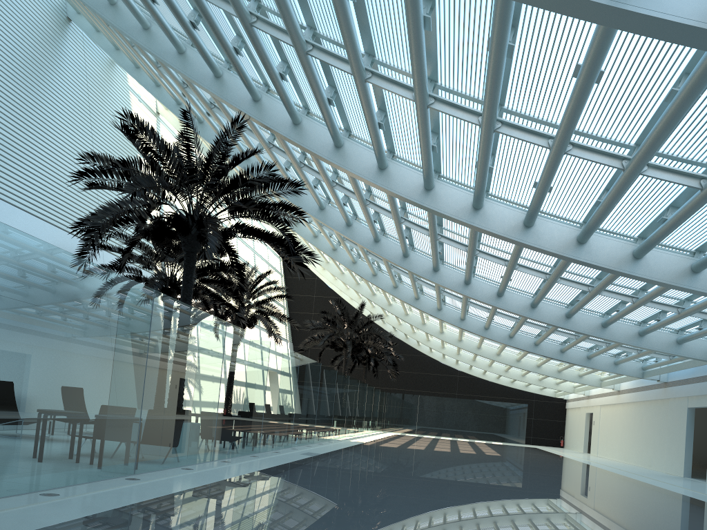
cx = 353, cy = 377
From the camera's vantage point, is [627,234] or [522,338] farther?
[522,338]

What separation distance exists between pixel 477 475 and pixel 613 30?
10.2 meters

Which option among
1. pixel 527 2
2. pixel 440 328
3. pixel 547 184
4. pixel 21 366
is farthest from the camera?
pixel 440 328

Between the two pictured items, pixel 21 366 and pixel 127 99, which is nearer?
pixel 21 366

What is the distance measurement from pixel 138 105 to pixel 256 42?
1730cm

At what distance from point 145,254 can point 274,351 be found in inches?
201

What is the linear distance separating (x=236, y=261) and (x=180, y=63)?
418cm

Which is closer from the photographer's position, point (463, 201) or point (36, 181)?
point (463, 201)

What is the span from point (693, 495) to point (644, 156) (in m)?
9.47

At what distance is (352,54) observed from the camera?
7628 mm

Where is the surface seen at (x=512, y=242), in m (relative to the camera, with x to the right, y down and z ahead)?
(2.86, -2.42, 10.83)

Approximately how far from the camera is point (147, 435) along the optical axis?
8751 millimetres

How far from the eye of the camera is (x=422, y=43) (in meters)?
6.74

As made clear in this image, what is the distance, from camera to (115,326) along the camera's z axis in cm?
771

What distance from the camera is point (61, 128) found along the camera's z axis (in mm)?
18237

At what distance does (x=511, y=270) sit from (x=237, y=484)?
325 inches

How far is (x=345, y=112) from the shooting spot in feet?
34.9

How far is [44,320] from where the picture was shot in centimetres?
638

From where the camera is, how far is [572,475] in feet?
53.8

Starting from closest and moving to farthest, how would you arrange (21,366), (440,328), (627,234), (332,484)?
(21,366)
(332,484)
(627,234)
(440,328)

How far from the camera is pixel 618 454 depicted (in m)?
27.1

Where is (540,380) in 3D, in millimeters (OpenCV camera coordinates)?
(10564, 204, 33924)

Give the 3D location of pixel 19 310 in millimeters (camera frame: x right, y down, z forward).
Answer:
(-3328, -666, 6002)
